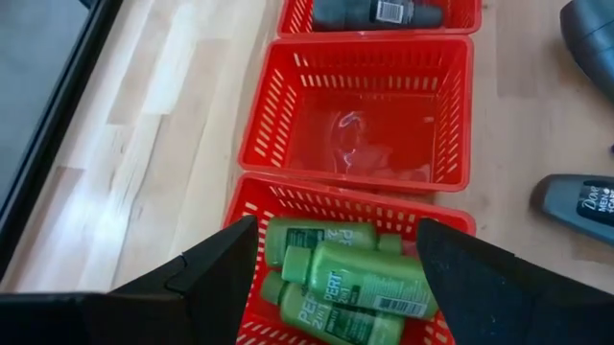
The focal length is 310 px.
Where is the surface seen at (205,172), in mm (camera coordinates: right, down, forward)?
(-99, -3, 296)

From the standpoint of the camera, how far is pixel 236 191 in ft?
0.706

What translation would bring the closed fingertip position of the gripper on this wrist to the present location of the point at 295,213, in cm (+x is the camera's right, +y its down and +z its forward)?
(-2.2, 1.2, 14.9)

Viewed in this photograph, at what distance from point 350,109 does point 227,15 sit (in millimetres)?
199

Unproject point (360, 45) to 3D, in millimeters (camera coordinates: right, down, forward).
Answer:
(39, -99, 237)

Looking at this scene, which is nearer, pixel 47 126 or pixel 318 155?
pixel 318 155

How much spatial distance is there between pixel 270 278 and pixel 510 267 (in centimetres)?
18.1

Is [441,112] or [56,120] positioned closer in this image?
[441,112]

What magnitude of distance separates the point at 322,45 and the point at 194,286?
22.3 cm

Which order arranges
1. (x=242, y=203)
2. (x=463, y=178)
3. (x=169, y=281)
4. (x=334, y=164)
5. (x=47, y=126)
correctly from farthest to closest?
(x=47, y=126) → (x=334, y=164) → (x=242, y=203) → (x=463, y=178) → (x=169, y=281)

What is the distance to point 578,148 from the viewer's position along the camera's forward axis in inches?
8.88

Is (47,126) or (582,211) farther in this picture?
(47,126)

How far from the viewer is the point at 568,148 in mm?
227

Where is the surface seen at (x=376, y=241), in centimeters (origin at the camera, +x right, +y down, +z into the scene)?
(4.6, 4.6, 21.2)

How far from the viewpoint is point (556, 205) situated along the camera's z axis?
0.657 feet

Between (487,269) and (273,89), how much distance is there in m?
0.220

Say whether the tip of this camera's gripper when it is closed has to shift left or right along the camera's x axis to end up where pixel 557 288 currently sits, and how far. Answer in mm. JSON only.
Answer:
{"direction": "right", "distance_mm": 38}

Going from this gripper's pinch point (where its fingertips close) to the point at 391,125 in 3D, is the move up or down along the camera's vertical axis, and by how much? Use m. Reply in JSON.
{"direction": "up", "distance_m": 0.062}

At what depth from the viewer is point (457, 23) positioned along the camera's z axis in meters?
0.254

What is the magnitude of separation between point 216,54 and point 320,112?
14.9 cm

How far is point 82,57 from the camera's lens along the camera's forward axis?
377 mm

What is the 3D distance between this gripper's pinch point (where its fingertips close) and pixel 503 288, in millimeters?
54

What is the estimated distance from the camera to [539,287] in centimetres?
6.0

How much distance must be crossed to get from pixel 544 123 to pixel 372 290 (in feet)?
0.615

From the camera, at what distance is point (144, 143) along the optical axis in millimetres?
326

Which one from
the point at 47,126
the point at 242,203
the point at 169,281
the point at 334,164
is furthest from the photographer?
the point at 47,126

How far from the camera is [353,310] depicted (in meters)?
0.200
